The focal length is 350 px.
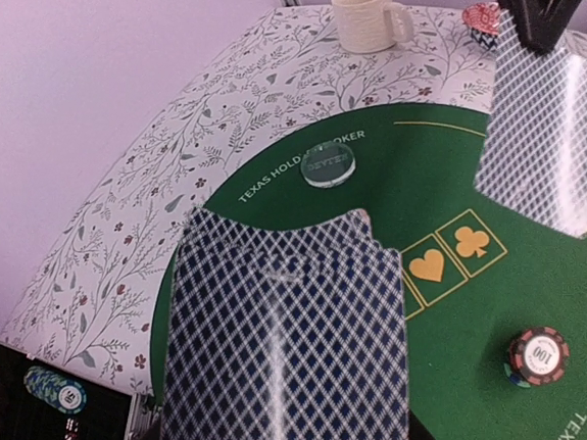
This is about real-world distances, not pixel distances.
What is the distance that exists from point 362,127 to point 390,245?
0.16 m

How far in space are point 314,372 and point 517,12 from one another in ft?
0.52

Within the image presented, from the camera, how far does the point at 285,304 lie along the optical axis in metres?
0.08

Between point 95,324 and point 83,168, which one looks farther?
point 83,168

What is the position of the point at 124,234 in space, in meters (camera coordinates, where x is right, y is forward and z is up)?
(-0.235, 0.444, -0.019)

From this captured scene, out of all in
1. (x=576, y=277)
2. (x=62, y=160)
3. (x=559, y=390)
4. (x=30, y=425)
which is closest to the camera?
(x=559, y=390)

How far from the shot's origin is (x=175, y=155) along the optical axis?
499 mm

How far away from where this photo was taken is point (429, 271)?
280mm

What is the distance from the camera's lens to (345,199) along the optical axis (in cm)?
34.8

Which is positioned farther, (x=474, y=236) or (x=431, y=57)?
(x=431, y=57)

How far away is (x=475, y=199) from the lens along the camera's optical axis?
300 millimetres

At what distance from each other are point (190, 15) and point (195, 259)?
658 mm

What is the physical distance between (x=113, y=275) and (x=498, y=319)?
1.415 ft

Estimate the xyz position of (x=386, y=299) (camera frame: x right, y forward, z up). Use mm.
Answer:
(23, 81, -19)

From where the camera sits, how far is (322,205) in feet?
1.16

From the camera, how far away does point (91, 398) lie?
30.4cm

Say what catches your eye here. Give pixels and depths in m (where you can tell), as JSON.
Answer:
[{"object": "white mug", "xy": [368, 17], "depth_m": 0.436}, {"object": "clear disc", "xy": [329, 166]}]

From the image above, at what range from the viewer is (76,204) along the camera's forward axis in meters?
0.52
